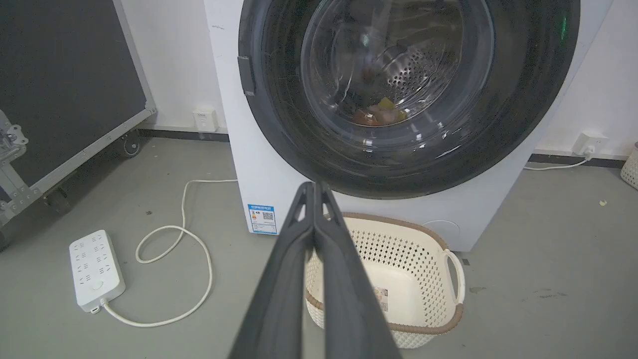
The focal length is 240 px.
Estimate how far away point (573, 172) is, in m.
0.993
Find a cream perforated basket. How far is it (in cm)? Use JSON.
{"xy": [404, 252], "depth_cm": 60.6}
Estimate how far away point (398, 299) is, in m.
0.575
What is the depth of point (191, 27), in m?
0.919
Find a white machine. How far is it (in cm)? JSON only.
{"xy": [393, 96], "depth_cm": 46.4}
